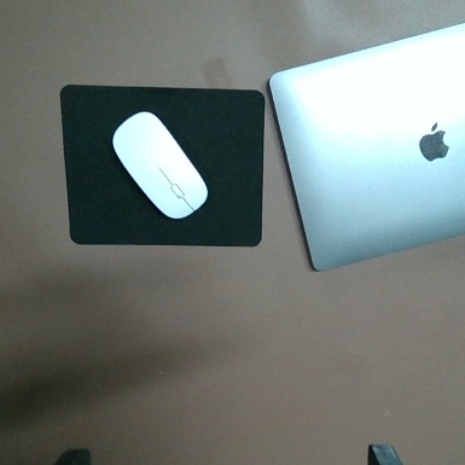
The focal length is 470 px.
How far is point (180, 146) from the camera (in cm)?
48.3
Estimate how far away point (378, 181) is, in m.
0.495
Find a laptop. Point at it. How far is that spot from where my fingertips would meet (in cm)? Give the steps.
Where the fingertips would meet: at (232, 457), depth ~ 16.4 cm
Laptop: at (431, 137), depth ~ 48.7 cm
Forward = object depth - fingertip depth = 48.7 - 16.4 = 32.3 cm
Right of the fingertips ~ 18.7 cm
Down from the fingertips ~ -21.2 cm
Distance = sqrt(forward**2 + right**2 + down**2) = sqrt(32.3**2 + 18.7**2 + (-21.2)**2) = 42.9 cm
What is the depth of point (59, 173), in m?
0.485
